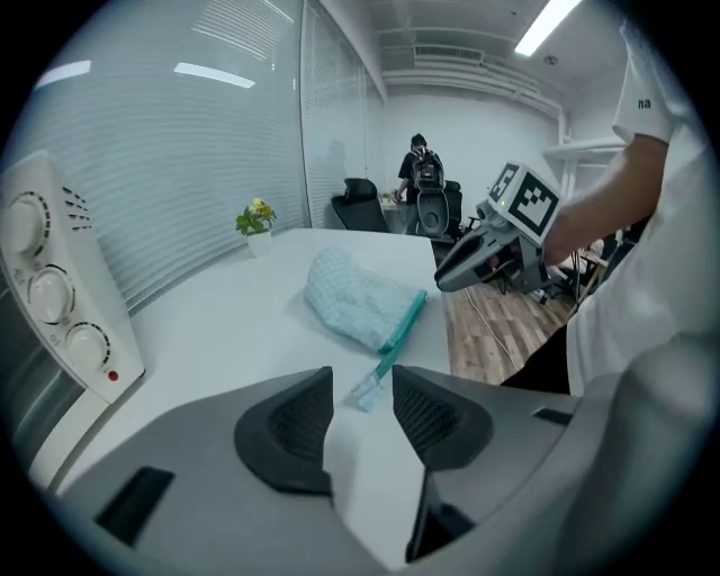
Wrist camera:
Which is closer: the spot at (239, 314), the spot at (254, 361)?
The spot at (254, 361)
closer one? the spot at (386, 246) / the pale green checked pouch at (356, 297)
The pale green checked pouch at (356, 297)
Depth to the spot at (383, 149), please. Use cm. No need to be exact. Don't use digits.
Two hundred thirteen centimetres
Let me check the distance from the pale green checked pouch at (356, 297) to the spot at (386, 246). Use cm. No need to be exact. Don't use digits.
Twenty-nine centimetres
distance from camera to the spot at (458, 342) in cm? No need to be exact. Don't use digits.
One hundred fourteen centimetres
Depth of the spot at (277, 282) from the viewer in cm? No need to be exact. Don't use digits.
Thirty-three centimetres
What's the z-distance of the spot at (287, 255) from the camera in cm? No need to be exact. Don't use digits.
Forty-five centimetres
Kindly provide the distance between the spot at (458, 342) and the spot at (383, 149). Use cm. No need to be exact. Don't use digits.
Two hundred seventy centimetres
